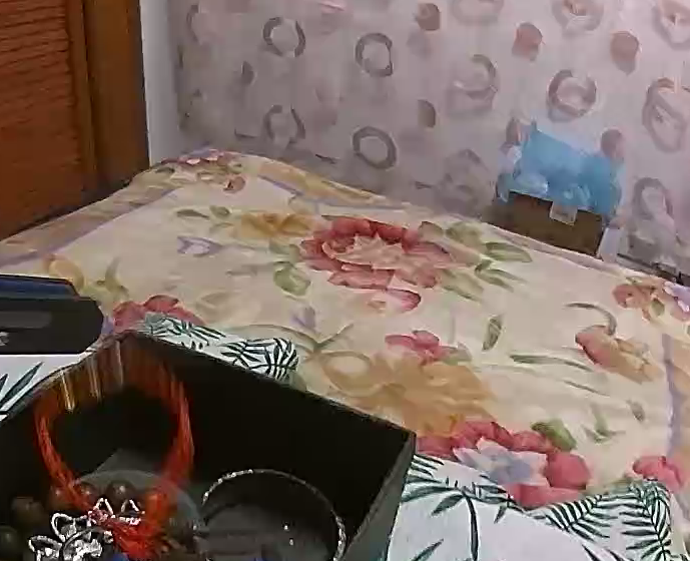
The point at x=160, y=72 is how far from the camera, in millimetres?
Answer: Approximately 2204mm.
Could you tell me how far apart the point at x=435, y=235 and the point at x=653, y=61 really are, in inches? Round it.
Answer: Around 43in, point to point.
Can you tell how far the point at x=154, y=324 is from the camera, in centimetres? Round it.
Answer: 83cm, roughly.
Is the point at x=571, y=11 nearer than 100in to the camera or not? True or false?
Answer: true
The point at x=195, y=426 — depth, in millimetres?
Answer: The camera is 236mm from the point at x=195, y=426.
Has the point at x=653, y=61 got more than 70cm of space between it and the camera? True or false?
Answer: true
